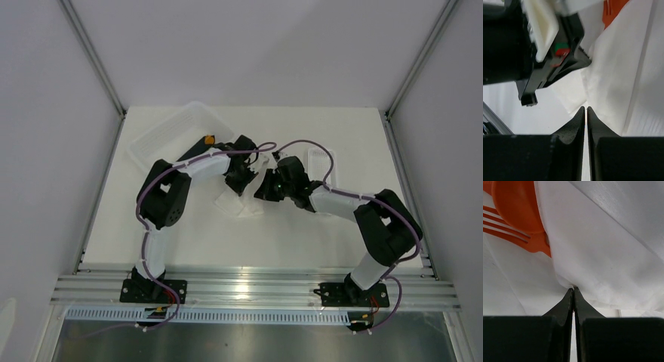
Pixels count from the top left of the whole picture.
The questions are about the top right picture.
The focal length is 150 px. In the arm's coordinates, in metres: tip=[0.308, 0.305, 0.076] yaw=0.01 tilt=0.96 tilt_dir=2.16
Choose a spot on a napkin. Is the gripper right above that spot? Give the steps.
Napkin: at (616, 75)
Spot straight below the gripper: (614, 98)
Error right in the picture ~ 0.003 m
Error up in the picture ~ 0.030 m
Picture right, in the arm's axes = (cos(yaw), sin(yaw)) = (cos(0.01), sin(0.01)) = (1.000, 0.010)
Picture up, in the arm's axes = (-sin(yaw), cos(yaw)) = (-0.010, 1.000)
Move = error right * picture right + error up * picture up = 0.003 * (1.000, 0.010) + 0.030 * (-0.010, 1.000) = (0.003, 0.030) m
Target = tip + move = (0.308, 0.305) + (0.003, 0.030) = (0.311, 0.335) m
Distance to move = sqrt(0.003**2 + 0.030**2) = 0.030 m
Lined up (within 0.02 m)? 0.030 >= 0.02, so no
